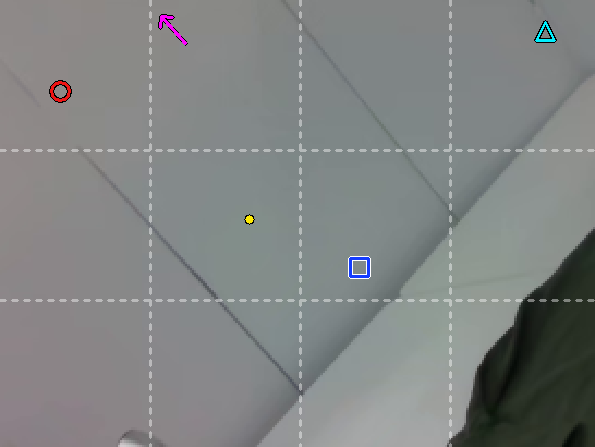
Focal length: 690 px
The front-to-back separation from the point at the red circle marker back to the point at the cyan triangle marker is 307 mm.
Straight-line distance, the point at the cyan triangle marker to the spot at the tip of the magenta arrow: 704 mm.
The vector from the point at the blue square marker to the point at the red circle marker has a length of 511 mm.
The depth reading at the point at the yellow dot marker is 1056 mm.
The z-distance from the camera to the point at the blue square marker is 1112 mm.
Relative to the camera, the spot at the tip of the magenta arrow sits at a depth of 1030 mm.
